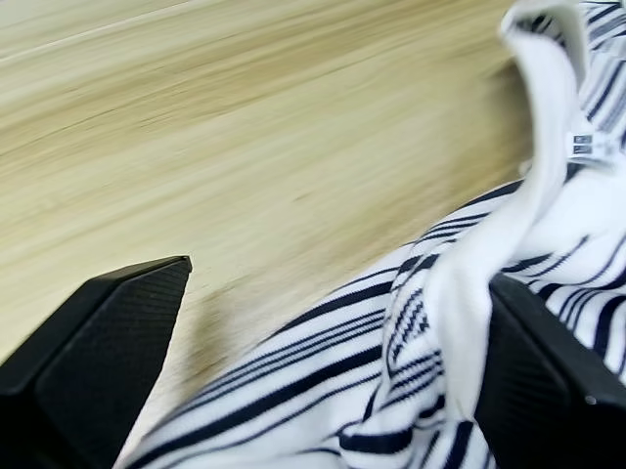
Pick the farther one: point (231, 243) or point (598, 97). Answer: point (598, 97)
Compare the depth of point (182, 230) and point (303, 25); which is closer to the camera? Answer: point (182, 230)
I need to know which is nearer the camera, point (191, 19) or point (255, 217). Answer: point (255, 217)
quick q: point (307, 347) under 0.06 m from the cam? True or false? Answer: false
need distance point (307, 347) to point (231, 243) Answer: around 0.054 m
